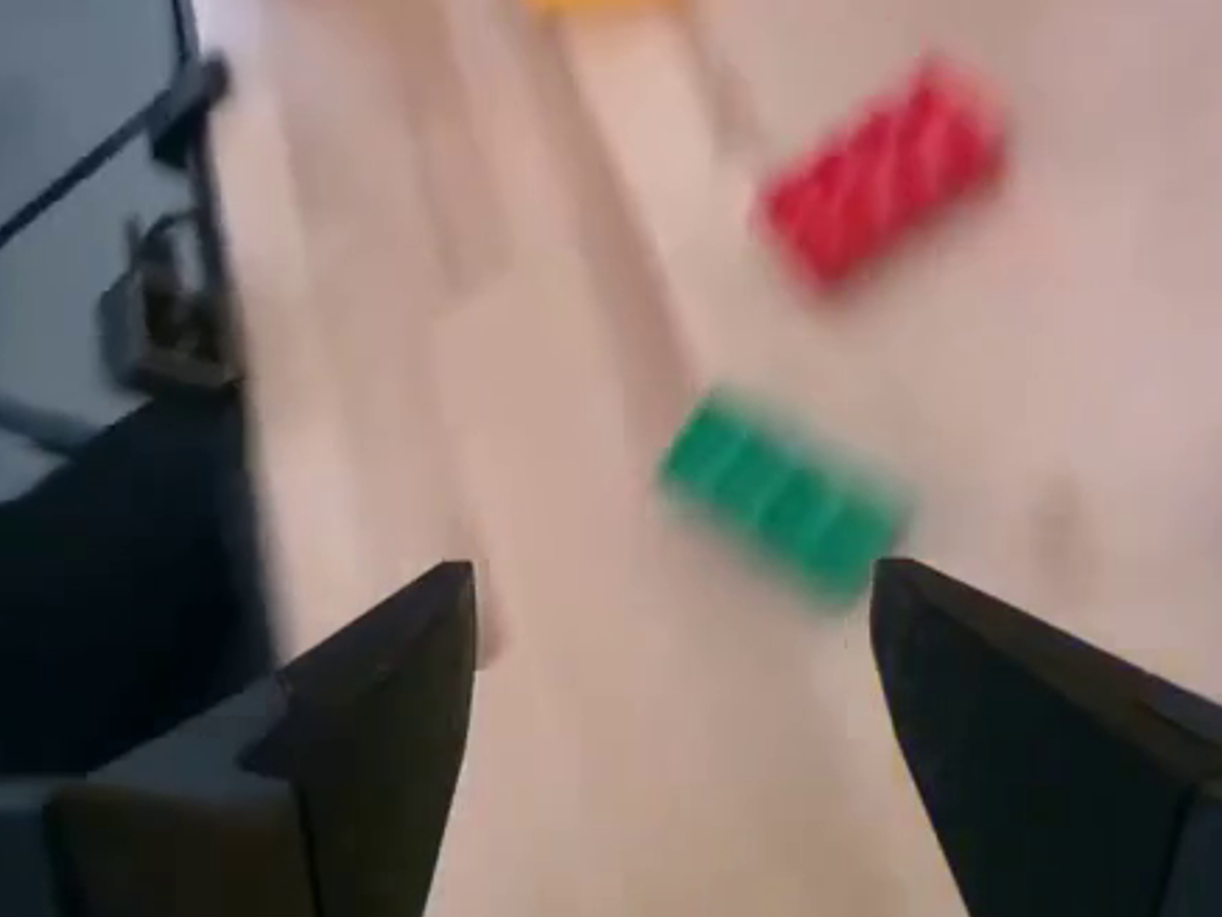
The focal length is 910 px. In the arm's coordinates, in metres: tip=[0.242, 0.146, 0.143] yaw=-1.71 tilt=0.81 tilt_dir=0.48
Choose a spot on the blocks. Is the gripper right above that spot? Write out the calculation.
Blocks: pixel (784, 493)
Going straight down, the gripper lands at: (929, 651)
Offset right in the picture ≈ -0.030 m
Offset up in the picture ≈ 0.040 m
Picture right, in the arm's axes = (cos(yaw), sin(yaw)) = (cos(-1.71), sin(-1.71)) = (-0.139, -0.990)
Picture up, in the arm's axes = (-sin(yaw), cos(yaw)) = (0.990, -0.139)
Move = offset right × picture right + offset up × picture up = -0.030 × (-0.139, -0.990) + 0.040 × (0.990, -0.139) = (0.044, 0.024) m
Goal = tip + move = (0.242, 0.146) + (0.044, 0.024) = (0.286, 0.170) m
Distance to move = √(0.044² + 0.024²) = 0.050 m
Lined up (within 0.02 m)? 0.050 ≥ 0.02, so no
